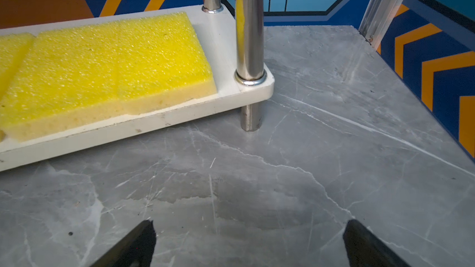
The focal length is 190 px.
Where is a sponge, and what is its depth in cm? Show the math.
Location: (164, 69)
Edges: (119, 70), (202, 49)
Span in the image = sqrt((202 - 119)^2 + (70 - 49)^2) = 86 px
Actual span ≈ 6.5 cm
Depth = focal length * actual span / span in the image = 190 * 6.5 / 86 = 14.4 cm
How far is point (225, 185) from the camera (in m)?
0.179
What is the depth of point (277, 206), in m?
0.169
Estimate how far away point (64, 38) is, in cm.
17.0
